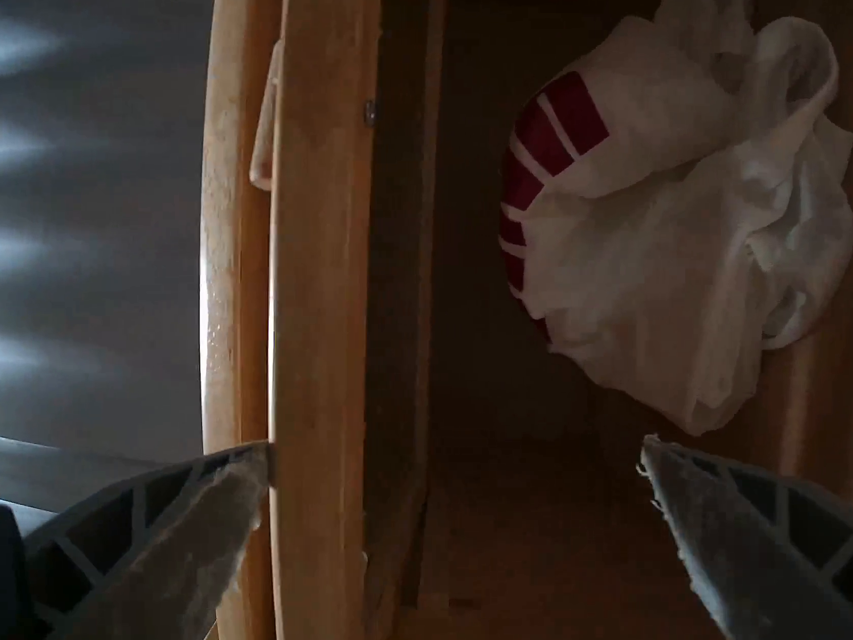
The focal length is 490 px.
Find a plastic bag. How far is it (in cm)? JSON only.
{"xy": [675, 232], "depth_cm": 19.5}
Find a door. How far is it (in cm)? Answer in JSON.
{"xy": [330, 304], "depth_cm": 11.3}
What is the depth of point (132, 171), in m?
0.933
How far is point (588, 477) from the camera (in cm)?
36.2
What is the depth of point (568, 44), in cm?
39.0
